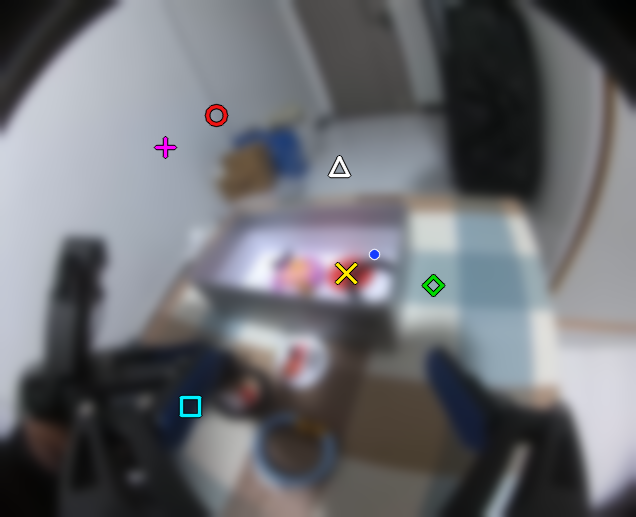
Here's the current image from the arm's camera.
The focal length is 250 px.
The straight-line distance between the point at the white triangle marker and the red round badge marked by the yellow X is 129.9 centimeters.
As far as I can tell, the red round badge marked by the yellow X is 22.1 centimeters from the camera.
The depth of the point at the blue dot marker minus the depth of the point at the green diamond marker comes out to 3.5 centimeters.
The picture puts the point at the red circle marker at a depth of 102.4 centimeters.
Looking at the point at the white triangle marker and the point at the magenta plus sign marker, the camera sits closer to the point at the magenta plus sign marker.
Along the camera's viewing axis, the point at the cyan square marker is 6.9 centimeters out.
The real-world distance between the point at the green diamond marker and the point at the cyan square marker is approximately 18.9 centimeters.
